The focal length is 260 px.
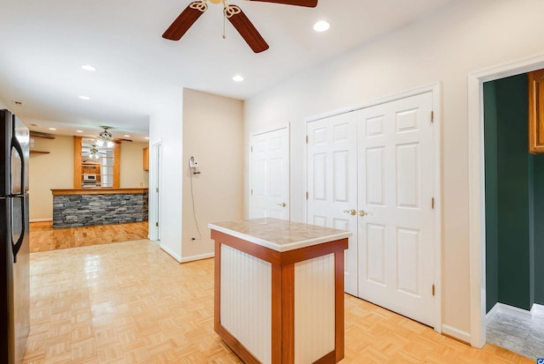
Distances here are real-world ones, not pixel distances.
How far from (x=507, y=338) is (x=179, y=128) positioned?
15.1 ft

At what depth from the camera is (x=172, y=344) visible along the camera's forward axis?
2.07 m

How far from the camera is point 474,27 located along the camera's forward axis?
1.99 meters

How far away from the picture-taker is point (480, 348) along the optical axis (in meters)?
1.96

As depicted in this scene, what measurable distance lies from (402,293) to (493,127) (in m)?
1.83

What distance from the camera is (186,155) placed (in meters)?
4.15

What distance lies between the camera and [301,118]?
353 centimetres

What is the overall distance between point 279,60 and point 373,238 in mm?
2343

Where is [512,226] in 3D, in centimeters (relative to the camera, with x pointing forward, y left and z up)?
(258, -242, -45)

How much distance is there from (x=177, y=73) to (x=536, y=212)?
4550 mm

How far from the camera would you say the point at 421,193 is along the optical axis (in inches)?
90.3

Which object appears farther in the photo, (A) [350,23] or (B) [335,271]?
(A) [350,23]

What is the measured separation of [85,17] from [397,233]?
347 centimetres

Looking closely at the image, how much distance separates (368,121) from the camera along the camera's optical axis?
270 cm

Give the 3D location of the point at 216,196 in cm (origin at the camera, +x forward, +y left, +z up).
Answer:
(448, 95, -25)

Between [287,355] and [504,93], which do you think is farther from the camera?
[504,93]

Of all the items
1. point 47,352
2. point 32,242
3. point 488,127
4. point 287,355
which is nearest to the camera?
point 287,355

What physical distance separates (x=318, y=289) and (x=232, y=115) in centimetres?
371

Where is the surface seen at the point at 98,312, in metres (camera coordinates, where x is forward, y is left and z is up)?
(2.58, 1.70, -1.28)

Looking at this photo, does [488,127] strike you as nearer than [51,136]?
Yes

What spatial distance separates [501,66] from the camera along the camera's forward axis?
6.09ft

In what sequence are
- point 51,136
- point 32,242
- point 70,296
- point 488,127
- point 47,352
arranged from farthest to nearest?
point 51,136, point 32,242, point 70,296, point 488,127, point 47,352

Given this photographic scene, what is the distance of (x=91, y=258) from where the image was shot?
14.2ft
